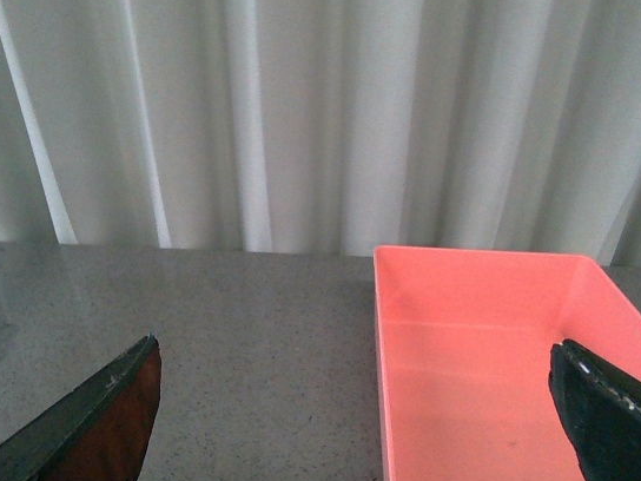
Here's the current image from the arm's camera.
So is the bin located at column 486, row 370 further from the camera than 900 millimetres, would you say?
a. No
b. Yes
a
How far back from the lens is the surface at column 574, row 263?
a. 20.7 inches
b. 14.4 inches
a
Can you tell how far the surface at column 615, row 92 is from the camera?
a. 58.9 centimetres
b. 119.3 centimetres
a
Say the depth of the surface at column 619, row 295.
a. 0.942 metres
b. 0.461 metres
b
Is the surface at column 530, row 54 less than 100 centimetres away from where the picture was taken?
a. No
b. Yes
b
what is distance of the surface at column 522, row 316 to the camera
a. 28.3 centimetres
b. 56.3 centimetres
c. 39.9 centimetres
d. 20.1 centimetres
b
